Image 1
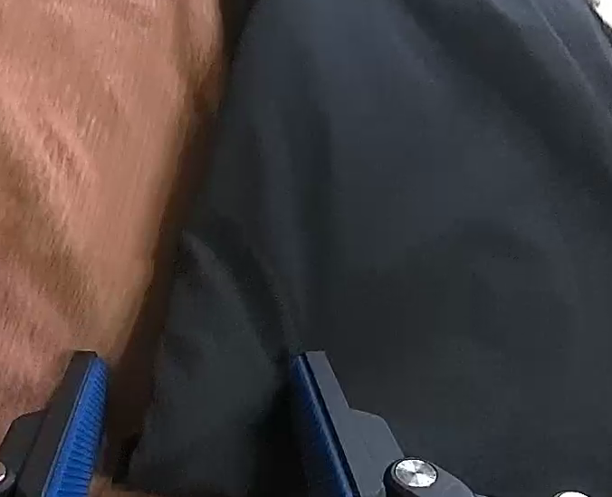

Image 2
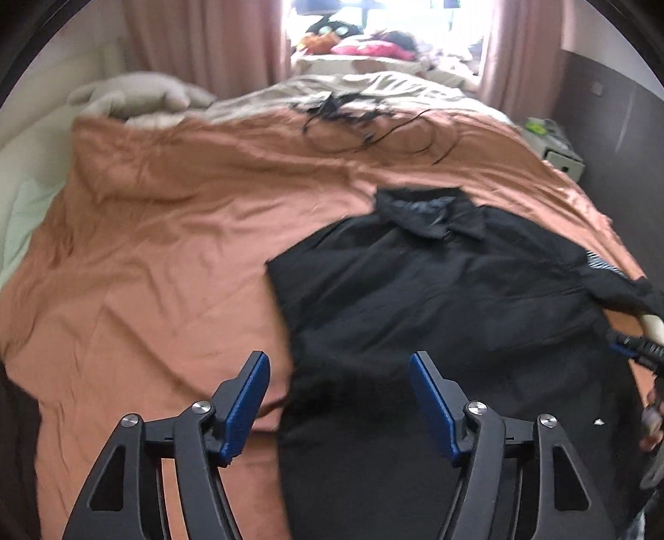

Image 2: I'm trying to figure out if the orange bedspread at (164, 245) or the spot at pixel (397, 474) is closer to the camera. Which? the spot at pixel (397, 474)
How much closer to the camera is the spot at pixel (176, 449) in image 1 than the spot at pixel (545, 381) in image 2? 3.9 inches
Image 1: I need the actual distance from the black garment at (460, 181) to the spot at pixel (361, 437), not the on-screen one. 4.4 inches
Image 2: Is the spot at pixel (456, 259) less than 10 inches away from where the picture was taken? no
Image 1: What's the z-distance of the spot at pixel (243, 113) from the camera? 5.9 inches
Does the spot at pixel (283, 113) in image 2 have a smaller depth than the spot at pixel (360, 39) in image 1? no
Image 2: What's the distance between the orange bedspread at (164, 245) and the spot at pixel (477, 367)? 19.5 inches
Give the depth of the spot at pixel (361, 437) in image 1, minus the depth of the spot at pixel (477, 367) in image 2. -5.4 inches
